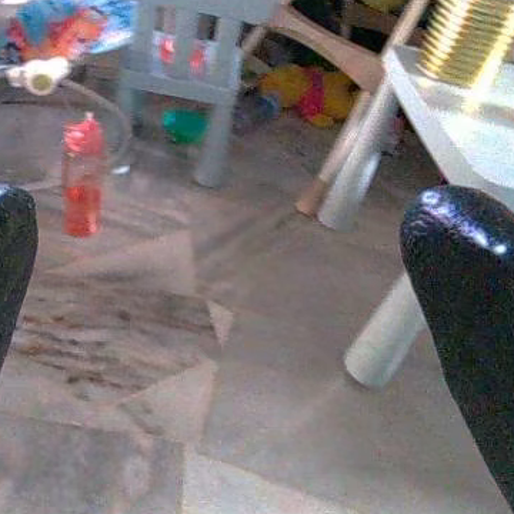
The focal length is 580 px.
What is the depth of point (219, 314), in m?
1.123
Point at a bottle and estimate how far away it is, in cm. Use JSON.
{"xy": [83, 177], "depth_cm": 116.7}
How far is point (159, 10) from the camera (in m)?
1.262
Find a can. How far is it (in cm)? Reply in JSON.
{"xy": [471, 29], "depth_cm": 102.0}
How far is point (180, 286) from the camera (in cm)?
116.7
